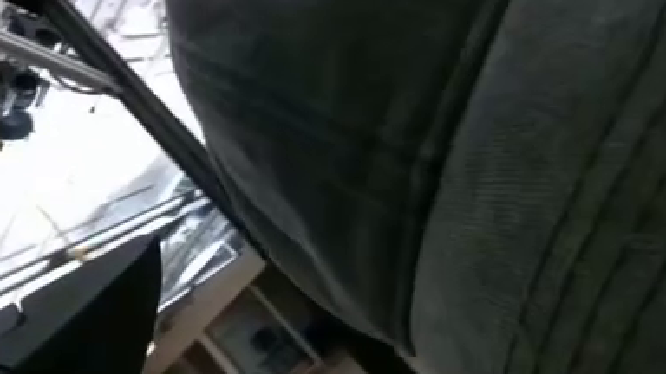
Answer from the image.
Estimate the camera's range to point column 146, row 341. Answer in centimeters. Tell me briefly.

Estimated at 9.3 cm.

From the camera, how far is point column 104, row 63, in centimeters? Answer in a sentence.

That's 67.7 cm.

How far is point column 104, row 63 from point column 130, row 7, in centimeters? Tell me briefly.

About 259.3 cm, straight-line.

Looking at this photo, what's the depth of point column 97, row 58, in centimeters? Tell me briefly.

Approximately 67.8 cm.

hey which is further back, point column 186, row 165 or point column 130, row 7
Answer in a sentence.

I'd go with point column 130, row 7.

So how far away from us is point column 96, row 73 in this picture, in centimeters? Answer in a sentence.

It's 66.8 cm away.

